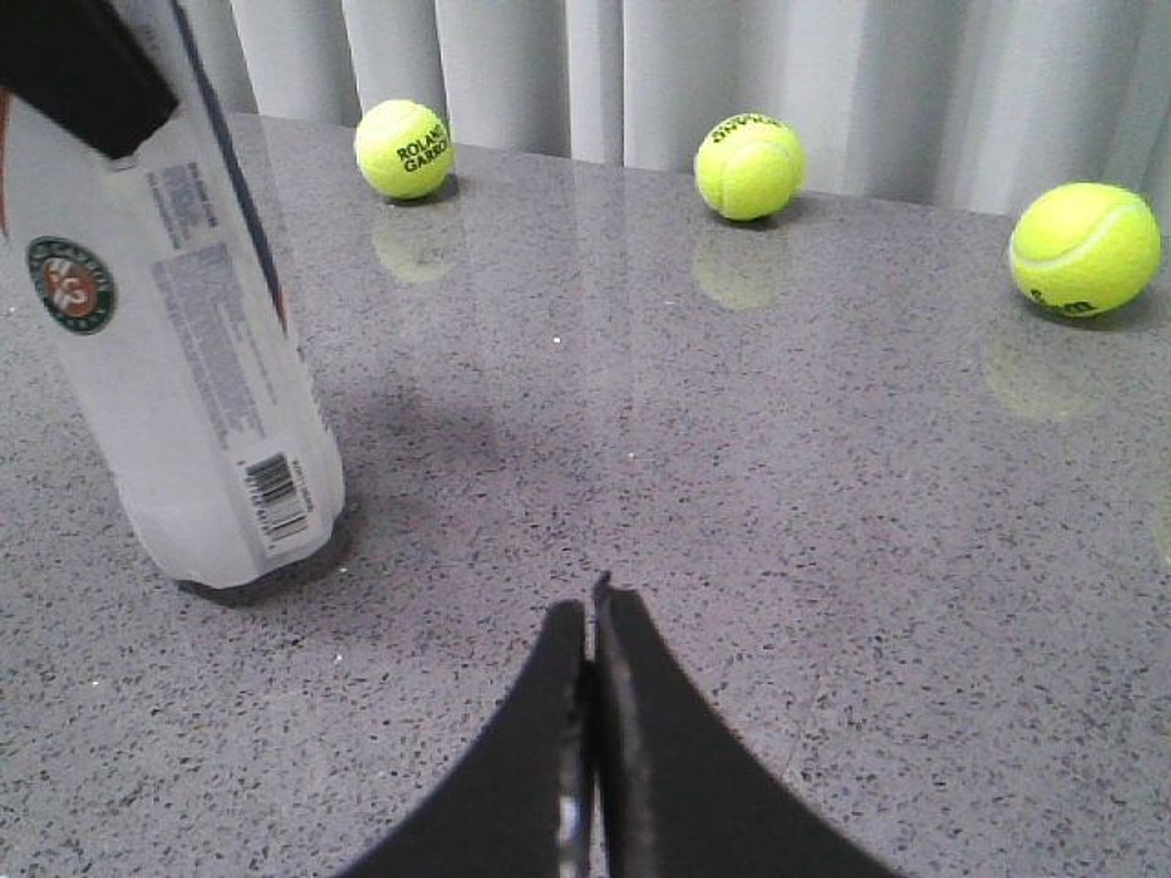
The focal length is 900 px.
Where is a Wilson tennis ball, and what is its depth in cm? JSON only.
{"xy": [399, 138], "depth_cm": 62.2}
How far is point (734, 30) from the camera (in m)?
0.640
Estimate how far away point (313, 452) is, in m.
0.312
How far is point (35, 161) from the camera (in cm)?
23.2
